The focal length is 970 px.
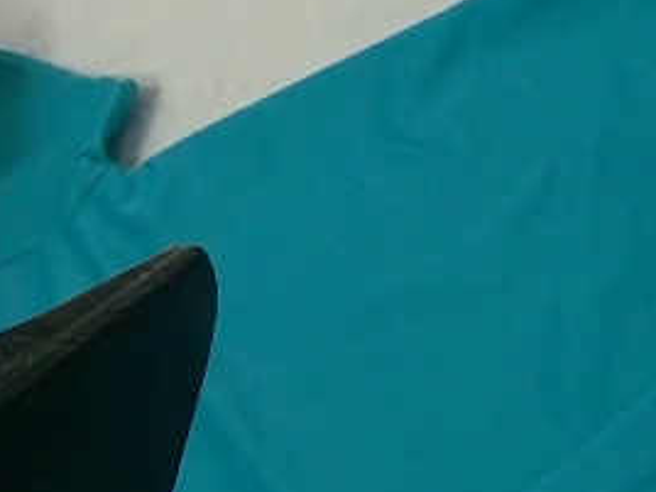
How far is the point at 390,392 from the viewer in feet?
1.24

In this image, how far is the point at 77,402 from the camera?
11.2 cm

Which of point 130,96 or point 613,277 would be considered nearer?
point 613,277

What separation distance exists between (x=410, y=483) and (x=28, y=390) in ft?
0.92

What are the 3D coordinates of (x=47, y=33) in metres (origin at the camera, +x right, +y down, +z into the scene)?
(-0.153, -0.119, 0.556)

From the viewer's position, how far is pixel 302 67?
0.44 meters

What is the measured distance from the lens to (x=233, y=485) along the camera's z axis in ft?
1.35

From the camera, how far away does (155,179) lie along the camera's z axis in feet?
1.56

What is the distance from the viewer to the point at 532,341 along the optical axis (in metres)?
0.34

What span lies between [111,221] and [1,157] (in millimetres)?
104

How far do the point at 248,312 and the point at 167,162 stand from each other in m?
0.09

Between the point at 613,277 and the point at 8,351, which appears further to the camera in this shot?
the point at 613,277

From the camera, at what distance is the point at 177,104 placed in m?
0.48

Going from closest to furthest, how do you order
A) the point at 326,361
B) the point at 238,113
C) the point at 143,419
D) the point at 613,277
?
the point at 143,419, the point at 613,277, the point at 326,361, the point at 238,113

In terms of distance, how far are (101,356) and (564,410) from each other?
0.801 ft

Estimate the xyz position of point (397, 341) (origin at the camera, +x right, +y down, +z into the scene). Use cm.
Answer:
(2.8, 3.6, 37.9)

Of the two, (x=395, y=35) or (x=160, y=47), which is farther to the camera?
(x=160, y=47)

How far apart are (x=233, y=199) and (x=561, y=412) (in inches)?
7.18

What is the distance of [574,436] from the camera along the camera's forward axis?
1.079ft

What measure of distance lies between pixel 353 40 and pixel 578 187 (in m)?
0.13

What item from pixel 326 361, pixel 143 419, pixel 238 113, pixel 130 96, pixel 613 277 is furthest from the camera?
pixel 130 96

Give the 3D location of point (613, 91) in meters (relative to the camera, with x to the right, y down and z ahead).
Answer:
(0.105, -0.056, 0.341)

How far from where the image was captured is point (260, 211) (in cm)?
43.3
